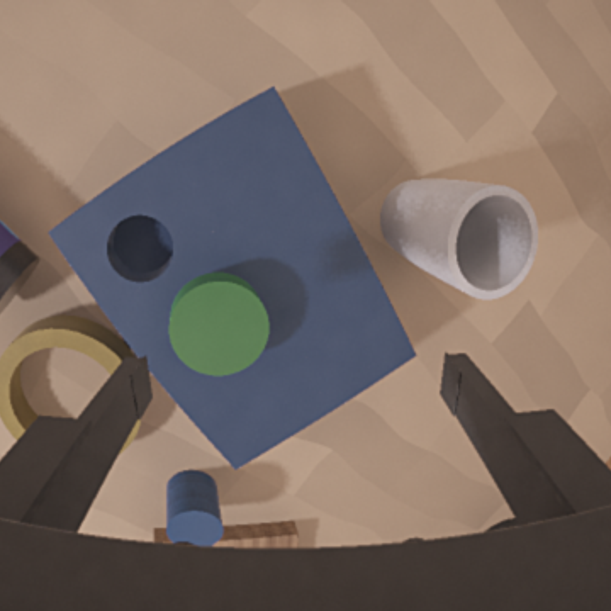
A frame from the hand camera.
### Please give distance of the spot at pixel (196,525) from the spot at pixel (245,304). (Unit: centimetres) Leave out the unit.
16.6

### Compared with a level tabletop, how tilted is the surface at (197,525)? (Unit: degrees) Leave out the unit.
0

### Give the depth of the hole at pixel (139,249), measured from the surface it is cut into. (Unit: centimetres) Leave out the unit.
2.1

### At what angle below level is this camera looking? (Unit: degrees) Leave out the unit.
67

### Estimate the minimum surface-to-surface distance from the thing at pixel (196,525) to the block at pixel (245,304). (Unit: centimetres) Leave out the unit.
4.4

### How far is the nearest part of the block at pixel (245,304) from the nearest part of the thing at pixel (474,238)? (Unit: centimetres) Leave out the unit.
2.4

